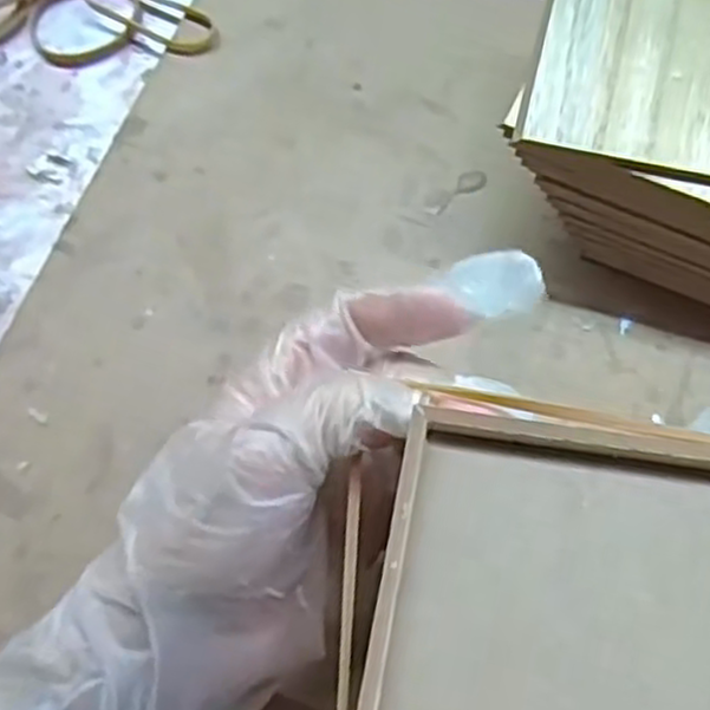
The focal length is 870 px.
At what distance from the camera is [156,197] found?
1.256 feet

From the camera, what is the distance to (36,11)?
16.77 inches

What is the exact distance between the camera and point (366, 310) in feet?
0.861

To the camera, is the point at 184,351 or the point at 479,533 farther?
the point at 184,351

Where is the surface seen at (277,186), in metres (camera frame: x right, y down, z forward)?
(-0.032, -0.072, 0.378)

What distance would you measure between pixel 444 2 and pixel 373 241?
5.15 inches

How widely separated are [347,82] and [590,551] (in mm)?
258

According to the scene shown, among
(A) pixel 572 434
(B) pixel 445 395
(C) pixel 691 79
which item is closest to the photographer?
(A) pixel 572 434

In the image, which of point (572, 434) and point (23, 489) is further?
point (23, 489)

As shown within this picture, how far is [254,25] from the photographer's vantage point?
0.407 m

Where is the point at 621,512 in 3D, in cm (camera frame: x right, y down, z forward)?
(6.9, 4.1, 21.6)

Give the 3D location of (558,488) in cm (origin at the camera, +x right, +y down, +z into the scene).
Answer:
(5.3, 3.5, 22.1)

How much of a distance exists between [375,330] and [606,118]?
4.80 inches

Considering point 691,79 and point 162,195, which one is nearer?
point 691,79

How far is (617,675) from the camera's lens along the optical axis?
7.94 inches

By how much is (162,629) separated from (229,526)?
0.110 feet

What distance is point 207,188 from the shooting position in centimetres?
38.1

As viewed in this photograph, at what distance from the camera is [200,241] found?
374 mm

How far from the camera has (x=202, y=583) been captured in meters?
0.228

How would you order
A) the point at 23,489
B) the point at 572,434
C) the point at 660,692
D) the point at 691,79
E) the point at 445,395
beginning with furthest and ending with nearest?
the point at 23,489 → the point at 691,79 → the point at 445,395 → the point at 572,434 → the point at 660,692

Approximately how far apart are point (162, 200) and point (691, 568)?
0.876ft

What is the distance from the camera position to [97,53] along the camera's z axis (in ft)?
1.365

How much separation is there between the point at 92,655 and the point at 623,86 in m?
0.253
